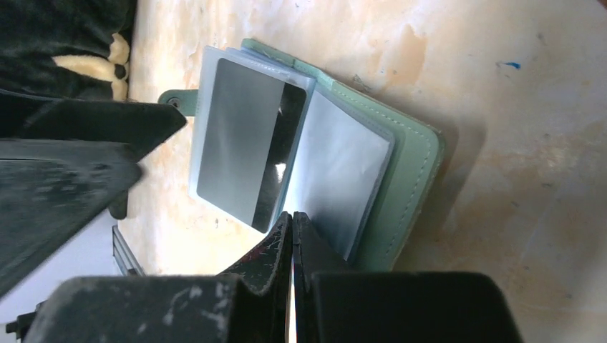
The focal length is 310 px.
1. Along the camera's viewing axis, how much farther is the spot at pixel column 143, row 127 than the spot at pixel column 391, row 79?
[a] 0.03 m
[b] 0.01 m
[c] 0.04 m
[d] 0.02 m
[c]
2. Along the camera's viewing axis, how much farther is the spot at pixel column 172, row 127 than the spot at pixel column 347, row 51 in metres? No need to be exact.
0.03 m.
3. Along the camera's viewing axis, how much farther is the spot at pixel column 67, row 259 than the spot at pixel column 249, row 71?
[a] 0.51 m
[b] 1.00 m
[a]
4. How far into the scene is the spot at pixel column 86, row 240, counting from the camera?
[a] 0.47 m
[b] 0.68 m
[b]
